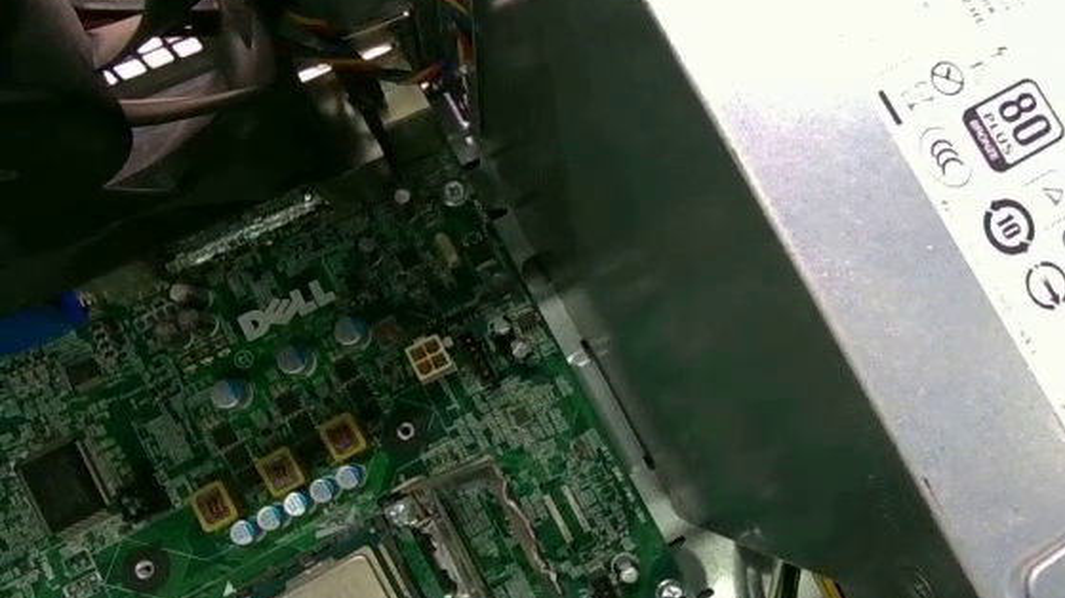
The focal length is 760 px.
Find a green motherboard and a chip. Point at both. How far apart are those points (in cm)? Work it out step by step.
Green motherboard: at (319, 503), depth: about 20.3 cm
Chip: at (61, 478), depth: about 19.5 cm
Gap in the image plane: about 6.5 cm
Depth gap = 20.3 - 19.5 = 0.8 cm
Total distance = sqrt(gap in the image plane^2 + depth gap^2) = sqrt(6.5^2 + 0.8^2) = 6.5 cm
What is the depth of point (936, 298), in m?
0.086
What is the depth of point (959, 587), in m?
0.085
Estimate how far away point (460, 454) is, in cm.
21.3
